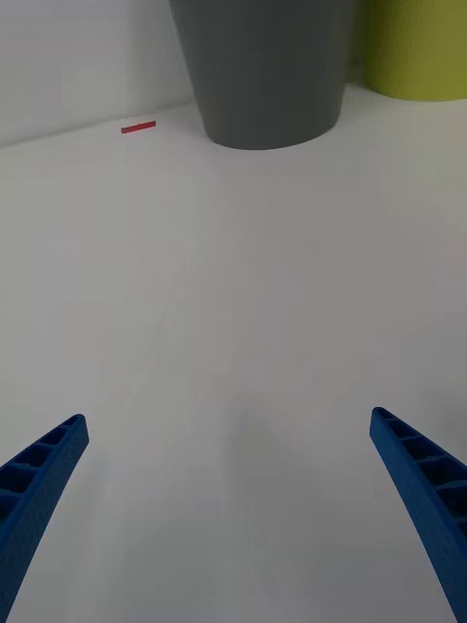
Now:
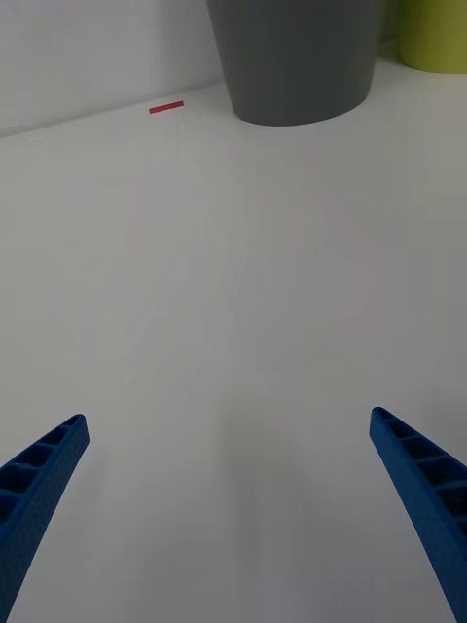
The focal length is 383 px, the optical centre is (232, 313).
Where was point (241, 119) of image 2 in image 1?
[214, 141]
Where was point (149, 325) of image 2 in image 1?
[114, 363]
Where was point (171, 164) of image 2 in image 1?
[141, 188]
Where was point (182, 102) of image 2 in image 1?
[154, 122]
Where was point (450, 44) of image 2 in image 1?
[416, 73]
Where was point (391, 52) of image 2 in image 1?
[360, 76]
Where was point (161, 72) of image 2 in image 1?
[131, 91]
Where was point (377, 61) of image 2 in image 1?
[347, 85]
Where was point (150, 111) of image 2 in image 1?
[122, 130]
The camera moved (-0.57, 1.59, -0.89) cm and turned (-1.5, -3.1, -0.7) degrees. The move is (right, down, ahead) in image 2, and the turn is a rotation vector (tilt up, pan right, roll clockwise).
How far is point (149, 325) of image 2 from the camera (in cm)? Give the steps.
Same point in image 1: (114, 363)
Lens distortion: small
With the camera's turn undone = (114, 363) rotated by (1.5, 3.1, 0.7) degrees = (136, 351)
Disparity in y = 351 - 325 = 26 px
Pixels from centre = 351 - 313 = 38 px
Depth = (focal length * move down - pixels from centre * move ahead) / disparity = (383 * 1.59 - 38 * (-0.89)) / 26 = (608.97 - (-33.82)) / 26 = 642.79 / 26 = 24.7 cm
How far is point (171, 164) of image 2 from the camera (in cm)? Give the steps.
Same point in image 1: (141, 188)
Lens distortion: small
With the camera's turn undone = (141, 188) rotated by (1.5, 3.1, 0.7) degrees = (164, 177)
Disparity in y = 177 - 164 = 13 px
Pixels from centre = 177 - 313 = -136 px
Depth = (focal length * move down - pixels from centre * move ahead) / disparity = (383 * 1.59 - (-136) * (-0.89)) / 13 = (608.97 - 121.04) / 13 = 487.93 / 13 = 37.5 cm
